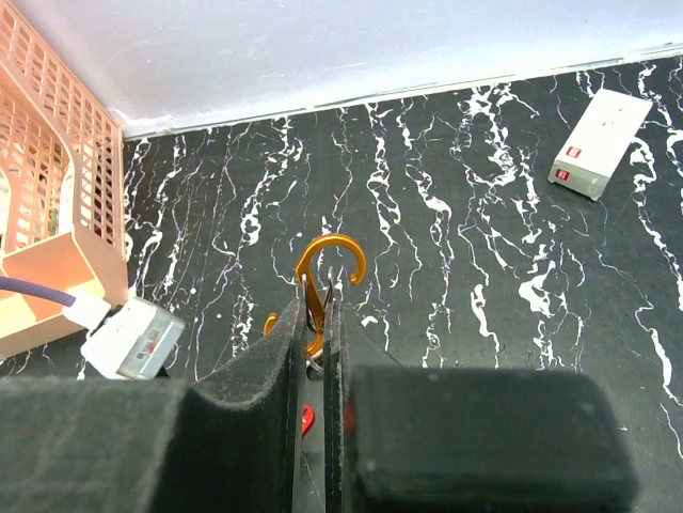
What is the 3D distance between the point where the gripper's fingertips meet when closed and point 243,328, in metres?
0.311

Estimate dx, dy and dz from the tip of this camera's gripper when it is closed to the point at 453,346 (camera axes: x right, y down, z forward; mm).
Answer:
(111, 63, 241)

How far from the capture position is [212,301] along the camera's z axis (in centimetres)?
46.3

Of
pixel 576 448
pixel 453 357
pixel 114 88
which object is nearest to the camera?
pixel 576 448

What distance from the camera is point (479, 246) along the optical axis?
16.97 inches

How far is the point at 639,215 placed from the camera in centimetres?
41.1

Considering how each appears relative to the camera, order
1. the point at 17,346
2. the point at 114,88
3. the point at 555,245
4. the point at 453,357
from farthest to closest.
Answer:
the point at 114,88 → the point at 17,346 → the point at 555,245 → the point at 453,357

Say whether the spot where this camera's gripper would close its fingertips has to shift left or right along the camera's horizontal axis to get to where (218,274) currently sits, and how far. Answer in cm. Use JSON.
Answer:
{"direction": "left", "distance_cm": 13.3}

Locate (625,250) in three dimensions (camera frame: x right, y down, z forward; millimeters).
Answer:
(272, -9, 399)

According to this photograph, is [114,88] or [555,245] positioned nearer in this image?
[555,245]

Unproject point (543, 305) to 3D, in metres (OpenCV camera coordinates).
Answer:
(0.188, 0.042, 0.391)

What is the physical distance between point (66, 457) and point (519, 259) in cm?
43.3

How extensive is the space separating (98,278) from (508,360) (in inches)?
16.57

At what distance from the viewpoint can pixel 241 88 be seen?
1.889ft

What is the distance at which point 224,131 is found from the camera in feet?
1.928

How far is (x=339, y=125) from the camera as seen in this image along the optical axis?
0.549 m

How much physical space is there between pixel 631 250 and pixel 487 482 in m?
0.455

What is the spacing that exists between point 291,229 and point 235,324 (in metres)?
0.125

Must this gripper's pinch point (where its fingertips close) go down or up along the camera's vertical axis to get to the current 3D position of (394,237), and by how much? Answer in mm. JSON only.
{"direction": "up", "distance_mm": 41}

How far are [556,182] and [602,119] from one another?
76 millimetres

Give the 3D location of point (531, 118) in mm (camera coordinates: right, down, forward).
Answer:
(224, -168, 493)

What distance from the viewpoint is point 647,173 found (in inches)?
16.94

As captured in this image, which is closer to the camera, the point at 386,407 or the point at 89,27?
the point at 386,407

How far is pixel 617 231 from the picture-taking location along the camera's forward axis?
1.341ft

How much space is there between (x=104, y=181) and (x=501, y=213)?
484 millimetres

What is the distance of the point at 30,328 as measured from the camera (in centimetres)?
45.0
